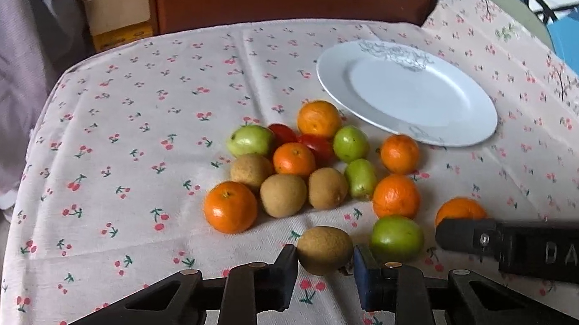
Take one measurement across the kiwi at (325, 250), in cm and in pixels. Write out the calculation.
True size ≈ 2.4 cm
Edges: (315, 226), (334, 270)
Apparent size = √((334 − 315)² + (270 − 226)²) = 48 px
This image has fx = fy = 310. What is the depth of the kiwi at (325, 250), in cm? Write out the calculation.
Distance from the camera = focal length × true size / apparent size = 310 × 2.4 / 48 = 15.5 cm
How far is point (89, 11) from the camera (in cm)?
36.0
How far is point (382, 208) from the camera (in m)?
0.19
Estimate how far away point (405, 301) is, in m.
0.08
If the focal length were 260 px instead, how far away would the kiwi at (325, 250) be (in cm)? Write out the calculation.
Distance from the camera = focal length × true size / apparent size = 260 × 2.4 / 48 = 13.0 cm
